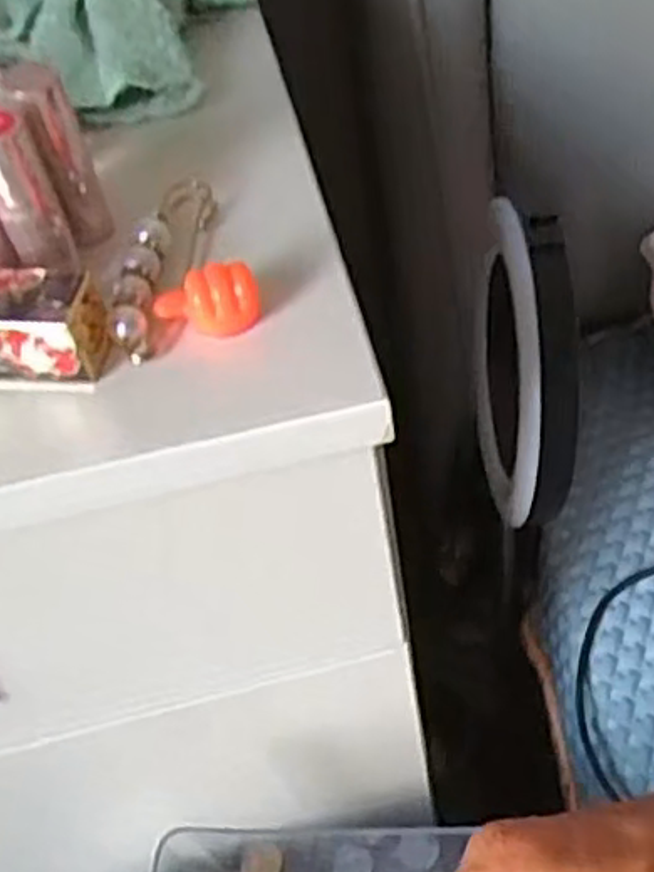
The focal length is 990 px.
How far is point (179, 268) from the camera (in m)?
0.293
